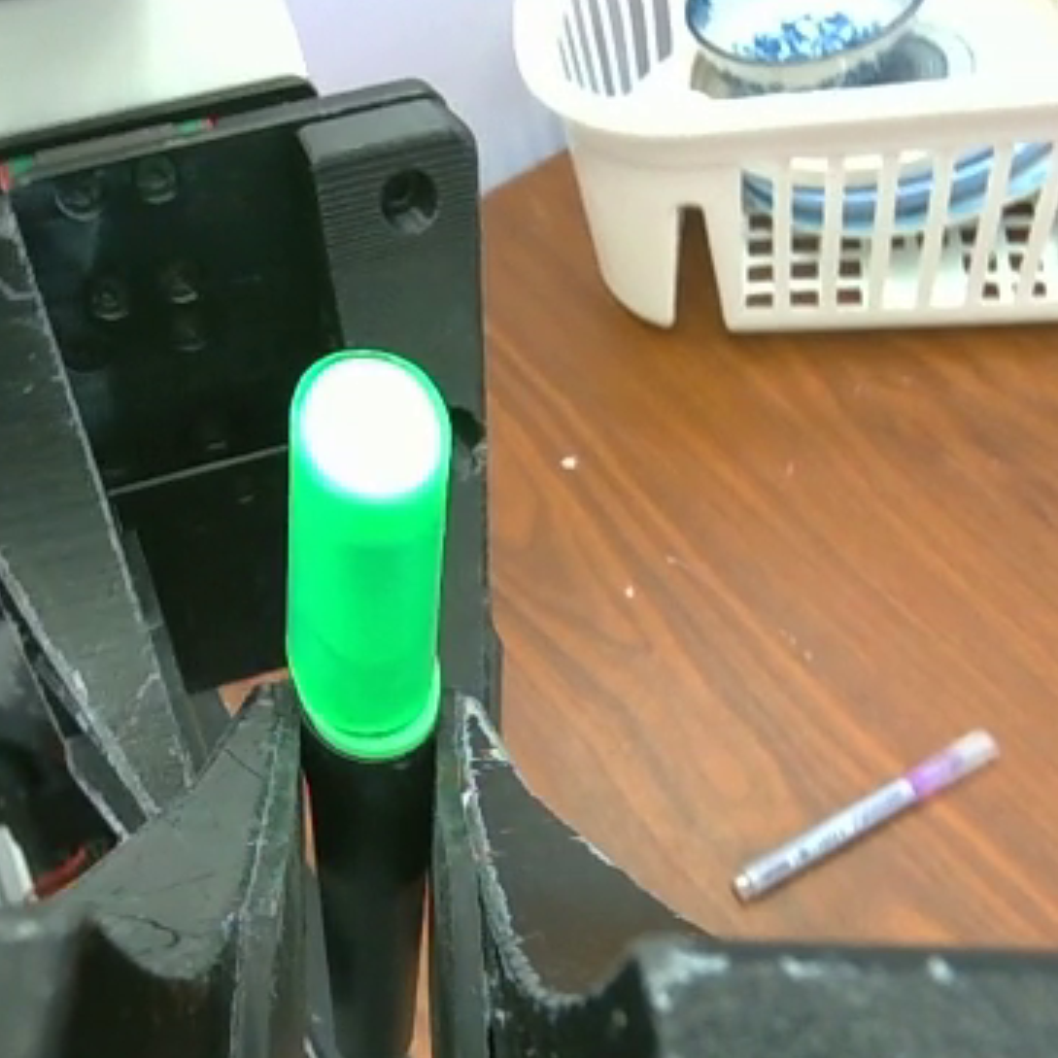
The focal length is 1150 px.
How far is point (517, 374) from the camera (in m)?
0.647
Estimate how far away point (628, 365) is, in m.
0.630
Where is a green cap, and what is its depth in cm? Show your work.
Position in the image: (368, 432)
Endpoints: (288, 552), (440, 559)
Size in pixels = sqrt((440 - 288)^2 + (559 - 552)^2) = 152 px
Real size ≈ 1.4 cm
Depth = focal length * real size / size in pixels = 1150 * 1.4 / 152 = 10.6 cm
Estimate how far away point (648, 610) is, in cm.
54.2
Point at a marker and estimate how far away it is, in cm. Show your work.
Position in the image: (977, 750)
Endpoints: (735, 893), (993, 739)
Size in pixels = sqrt((993 - 735)^2 + (893 - 739)^2) = 300 px
Real size ≈ 12.2 cm
Depth = focal length * real size / size in pixels = 1150 * 12.2 / 300 = 46.8 cm
